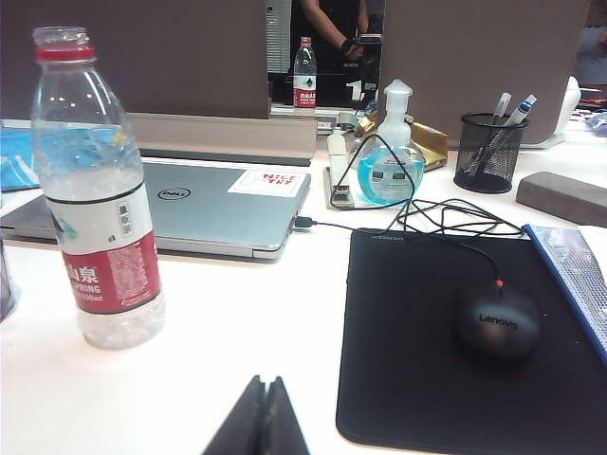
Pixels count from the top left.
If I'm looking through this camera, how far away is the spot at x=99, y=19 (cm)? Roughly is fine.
77 centimeters
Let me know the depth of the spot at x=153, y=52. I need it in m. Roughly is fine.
0.79 meters
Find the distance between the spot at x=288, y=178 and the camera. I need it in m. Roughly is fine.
0.61 meters
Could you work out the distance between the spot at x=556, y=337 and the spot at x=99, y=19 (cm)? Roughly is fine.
85 centimeters
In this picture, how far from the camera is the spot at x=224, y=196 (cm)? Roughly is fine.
55 centimeters
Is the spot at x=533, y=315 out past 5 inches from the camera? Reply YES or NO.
YES
